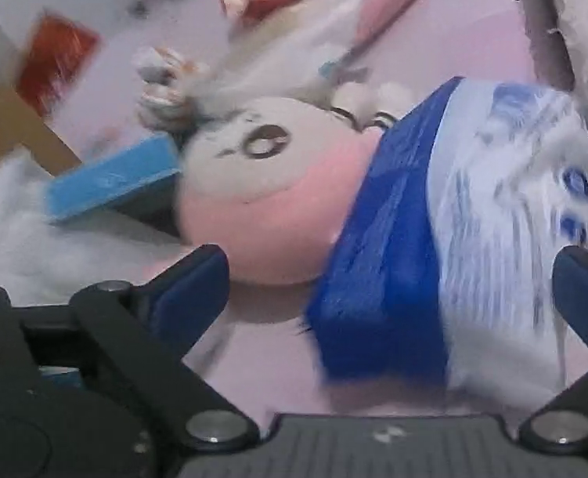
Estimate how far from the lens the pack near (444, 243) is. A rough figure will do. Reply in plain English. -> That's 17 cm.
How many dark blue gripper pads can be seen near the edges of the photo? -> Two pads.
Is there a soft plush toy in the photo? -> Yes, there is a soft plush toy in view.
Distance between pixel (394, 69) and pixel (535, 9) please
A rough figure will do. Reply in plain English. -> 9 cm
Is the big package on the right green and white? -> No, the big package on the right is blue and white.
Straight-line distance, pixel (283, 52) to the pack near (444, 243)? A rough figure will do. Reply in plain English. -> 17 cm
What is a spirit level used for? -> A spirit level is used to check whether a surface is perfectly horizontal or vertical.
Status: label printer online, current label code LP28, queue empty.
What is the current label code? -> The current label code is LP28.
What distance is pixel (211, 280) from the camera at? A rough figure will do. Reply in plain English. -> Estimated at 12 cm.
